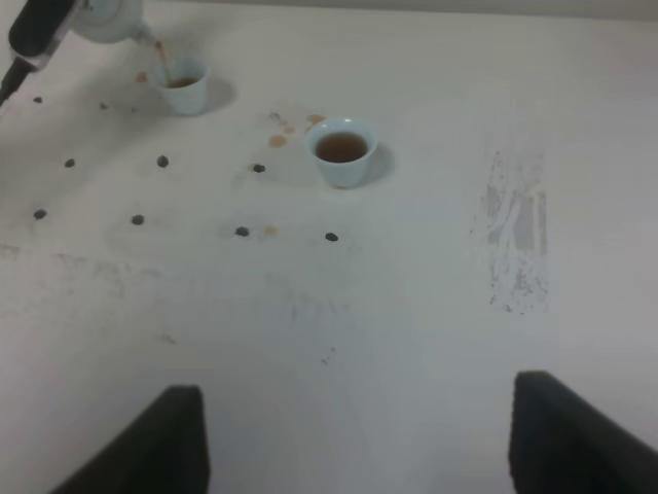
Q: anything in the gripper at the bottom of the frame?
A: No, the dark fingers at the bottom are apart with nothing between them.
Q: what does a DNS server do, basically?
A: Translates domain names into IP addresses
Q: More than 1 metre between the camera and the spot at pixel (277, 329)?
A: no
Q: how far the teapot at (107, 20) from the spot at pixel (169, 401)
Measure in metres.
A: 0.514 metres
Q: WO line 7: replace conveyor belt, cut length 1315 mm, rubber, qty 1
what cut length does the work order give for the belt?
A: 1315 mm
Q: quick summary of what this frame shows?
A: A white vessel pours brown liquid into a small white cup on a marked white table, with a second cup of brown liquid nearby and dark gripper fingers at the bottom edge.
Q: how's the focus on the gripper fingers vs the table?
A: Fingers blurry, table fairly sharp
